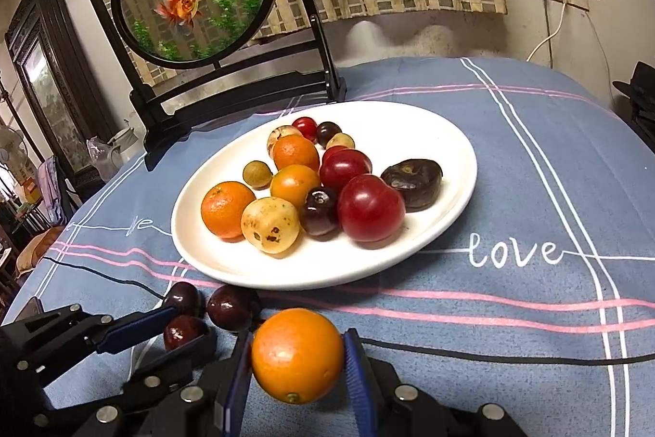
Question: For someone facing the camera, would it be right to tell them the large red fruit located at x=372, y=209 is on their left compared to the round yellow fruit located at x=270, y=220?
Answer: yes

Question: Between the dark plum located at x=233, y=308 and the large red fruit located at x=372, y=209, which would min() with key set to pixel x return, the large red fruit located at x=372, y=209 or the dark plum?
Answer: the dark plum

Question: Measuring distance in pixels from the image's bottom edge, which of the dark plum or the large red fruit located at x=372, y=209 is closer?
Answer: the dark plum

